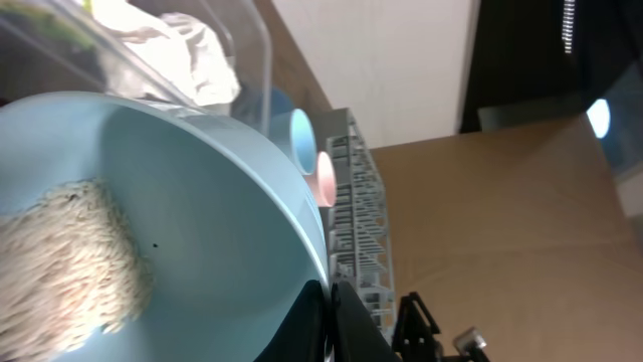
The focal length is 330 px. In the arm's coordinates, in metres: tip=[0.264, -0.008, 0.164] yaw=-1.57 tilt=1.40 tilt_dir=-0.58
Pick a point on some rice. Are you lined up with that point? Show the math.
Rice: at (74, 272)
Going straight down, the gripper lands at: (65, 307)
Offset right in the picture: about -0.003 m
Offset up in the picture: about 0.013 m
Picture right, in the arm's axes = (cos(yaw), sin(yaw)) = (cos(-1.57), sin(-1.57)) = (0.001, -1.000)
Picture up, in the arm's axes = (-sin(yaw), cos(yaw)) = (1.000, 0.001)
Move = offset right * picture right + offset up * picture up = -0.003 * (0.001, -1.000) + 0.013 * (1.000, 0.001) = (0.013, 0.003) m
Goal = tip + move = (0.264, -0.008) + (0.013, 0.003) = (0.277, -0.005) m
Length of the move = sqrt(0.013^2 + 0.003^2) = 0.013 m
Lined up (within 0.02 m)? 0.013 < 0.02, so yes
